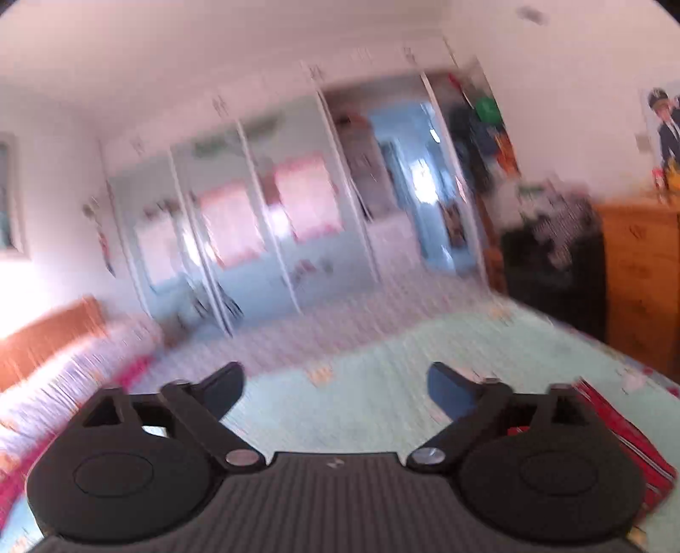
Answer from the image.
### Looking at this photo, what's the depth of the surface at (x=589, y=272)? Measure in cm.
97.4 cm

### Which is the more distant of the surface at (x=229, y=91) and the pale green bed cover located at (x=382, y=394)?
The surface at (x=229, y=91)

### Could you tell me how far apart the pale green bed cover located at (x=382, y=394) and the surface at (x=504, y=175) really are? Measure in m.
2.120 m

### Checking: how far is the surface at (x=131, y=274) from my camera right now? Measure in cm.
224.4 cm

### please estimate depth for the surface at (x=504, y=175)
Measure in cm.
204.9 cm

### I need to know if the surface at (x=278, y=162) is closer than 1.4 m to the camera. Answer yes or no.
No

